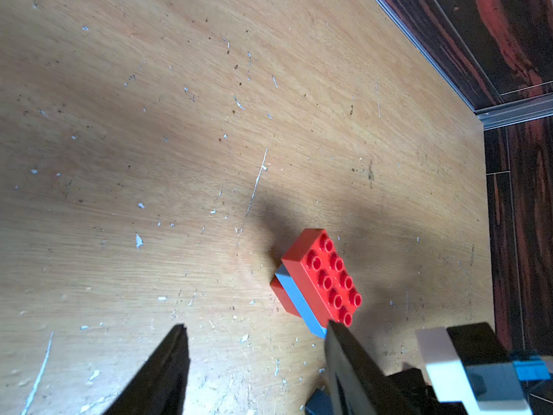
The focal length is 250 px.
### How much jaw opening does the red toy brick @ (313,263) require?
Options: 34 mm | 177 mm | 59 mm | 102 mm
34 mm

